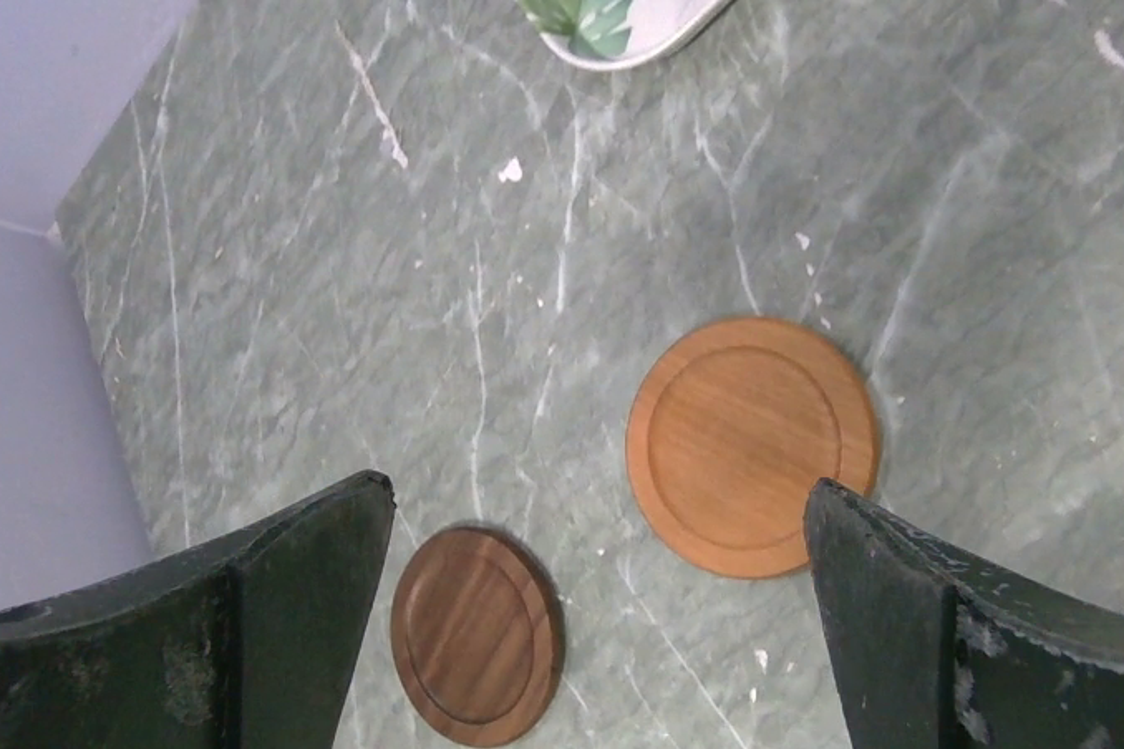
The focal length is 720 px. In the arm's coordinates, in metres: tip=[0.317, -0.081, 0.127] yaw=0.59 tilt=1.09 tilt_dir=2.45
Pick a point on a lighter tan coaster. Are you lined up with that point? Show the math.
Lighter tan coaster: pixel (751, 444)
Spot straight below the gripper: (757, 490)
Offset right in the picture ≈ -0.002 m
Offset up in the picture ≈ 0.016 m
Picture right, in the arm's axes = (cos(yaw), sin(yaw)) = (cos(0.59), sin(0.59)) = (0.831, 0.556)
Picture up, in the arm's axes = (-sin(yaw), cos(yaw)) = (-0.556, 0.831)
Move = offset right × picture right + offset up × picture up = -0.002 × (0.831, 0.556) + 0.016 × (-0.556, 0.831) = (-0.011, 0.012) m
Target = tip + move = (0.317, -0.081) + (-0.011, 0.012) = (0.306, -0.069) m
Length of the move = √((-0.011)² + 0.012²) = 0.016 m
Lined up (within 0.02 m)? 0.016 < 0.02, so yes
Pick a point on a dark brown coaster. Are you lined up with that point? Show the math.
Dark brown coaster: pixel (476, 633)
Spot straight below the gripper: (757, 490)
Offset right in the picture ≈ -0.122 m
Offset up in the picture ≈ -0.060 m
Picture right, in the arm's axes = (cos(yaw), sin(yaw)) = (cos(0.59), sin(0.59)) = (0.831, 0.556)
Picture up, in the arm's axes = (-sin(yaw), cos(yaw)) = (-0.556, 0.831)
Move = offset right × picture right + offset up × picture up = -0.122 × (0.831, 0.556) + (-0.060) × (-0.556, 0.831) = (-0.068, -0.118) m
Target = tip + move = (0.317, -0.081) + (-0.068, -0.118) = (0.249, -0.199) m
Length of the move = √((-0.068)² + (-0.118)²) = 0.136 m
Lined up (within 0.02 m)? 0.136 ≥ 0.02, so no
